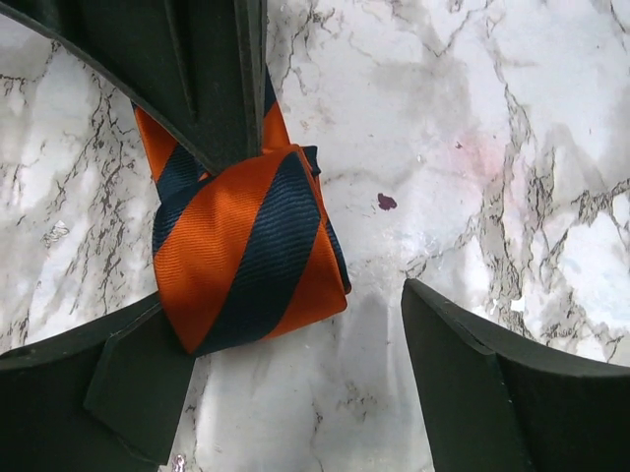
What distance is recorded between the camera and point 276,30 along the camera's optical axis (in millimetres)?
193

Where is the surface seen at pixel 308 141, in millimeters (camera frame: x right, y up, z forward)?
(-4, 47, 181)

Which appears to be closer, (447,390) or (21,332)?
(447,390)

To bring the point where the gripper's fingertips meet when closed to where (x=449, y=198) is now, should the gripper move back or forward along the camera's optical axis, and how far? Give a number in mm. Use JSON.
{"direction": "forward", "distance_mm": 34}

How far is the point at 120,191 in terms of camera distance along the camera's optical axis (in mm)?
164

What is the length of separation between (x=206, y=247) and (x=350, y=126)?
4.29 inches

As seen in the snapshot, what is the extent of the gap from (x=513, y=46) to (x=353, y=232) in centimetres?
14.3

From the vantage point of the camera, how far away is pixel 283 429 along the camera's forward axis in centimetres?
15.1

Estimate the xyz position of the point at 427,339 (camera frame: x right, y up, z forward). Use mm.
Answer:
(33, -29, 114)

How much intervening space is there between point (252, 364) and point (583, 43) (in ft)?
0.817

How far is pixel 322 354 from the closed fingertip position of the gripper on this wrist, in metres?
0.031

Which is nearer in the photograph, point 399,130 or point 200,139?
point 200,139

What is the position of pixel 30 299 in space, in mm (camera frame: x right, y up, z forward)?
(-113, -23, 150)

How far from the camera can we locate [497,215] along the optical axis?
7.27 inches

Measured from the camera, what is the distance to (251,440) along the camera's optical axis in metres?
0.148

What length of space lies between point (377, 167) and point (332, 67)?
5.7 centimetres

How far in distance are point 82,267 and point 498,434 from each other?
6.14 inches

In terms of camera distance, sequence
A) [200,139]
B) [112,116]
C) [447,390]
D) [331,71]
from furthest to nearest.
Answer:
1. [331,71]
2. [112,116]
3. [200,139]
4. [447,390]

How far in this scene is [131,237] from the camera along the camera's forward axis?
0.160 meters

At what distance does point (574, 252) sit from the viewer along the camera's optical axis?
18.6 cm

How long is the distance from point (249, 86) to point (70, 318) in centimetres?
11.3

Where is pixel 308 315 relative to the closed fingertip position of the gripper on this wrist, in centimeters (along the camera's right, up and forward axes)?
(0.4, -0.4, -3.0)

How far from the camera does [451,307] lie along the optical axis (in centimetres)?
10.9

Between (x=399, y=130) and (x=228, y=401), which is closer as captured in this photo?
(x=228, y=401)

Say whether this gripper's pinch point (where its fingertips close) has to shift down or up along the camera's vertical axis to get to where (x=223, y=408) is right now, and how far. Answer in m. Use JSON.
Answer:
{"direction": "down", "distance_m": 0.047}

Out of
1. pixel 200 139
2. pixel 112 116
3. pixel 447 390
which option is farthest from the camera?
pixel 112 116

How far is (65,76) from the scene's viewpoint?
17.3cm
